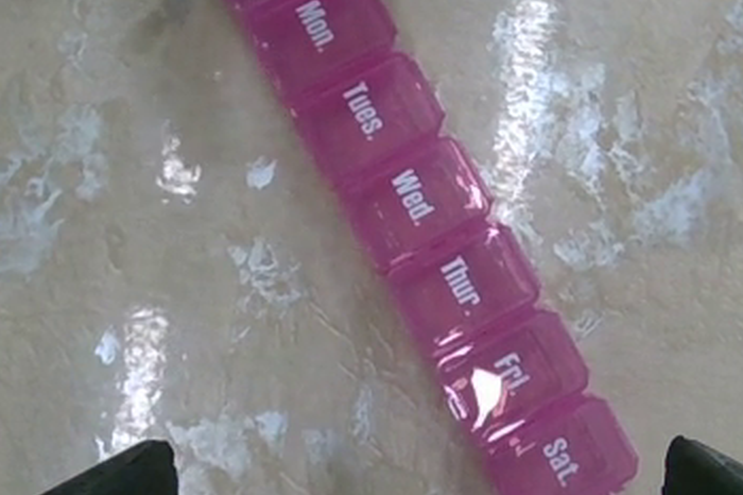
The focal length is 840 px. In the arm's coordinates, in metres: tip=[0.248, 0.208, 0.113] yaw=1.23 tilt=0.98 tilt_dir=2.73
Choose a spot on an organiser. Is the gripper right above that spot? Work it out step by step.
Organiser: pixel (553, 447)
Going straight down, the gripper lands at: (384, 452)
Offset right in the picture ≈ 0.045 m
Offset up in the picture ≈ 0.002 m
Picture right, in the arm's axes = (cos(yaw), sin(yaw)) = (cos(1.23), sin(1.23)) = (0.334, 0.942)
Picture up, in the arm's axes = (-sin(yaw), cos(yaw)) = (-0.942, 0.334)
Move = offset right · picture right + offset up · picture up = 0.045 · (0.334, 0.942) + 0.002 · (-0.942, 0.334) = (0.013, 0.043) m
New position = tip + move = (0.248, 0.208) + (0.013, 0.043) = (0.261, 0.251) m
Length of the move = √(0.013² + 0.043²) = 0.045 m
Lined up (within 0.02 m)? 0.045 ≥ 0.02, so no
